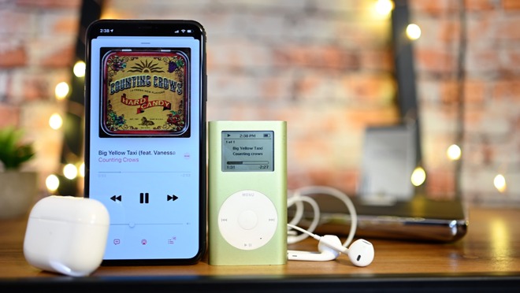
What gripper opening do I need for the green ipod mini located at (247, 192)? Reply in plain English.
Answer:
Around 2.0 in across.
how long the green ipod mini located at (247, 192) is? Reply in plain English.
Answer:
Roughly 3.6 in at its longest.
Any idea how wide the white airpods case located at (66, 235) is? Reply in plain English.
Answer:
It measures about 2.1 in.
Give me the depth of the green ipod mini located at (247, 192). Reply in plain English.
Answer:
The depth is 19.8 in.
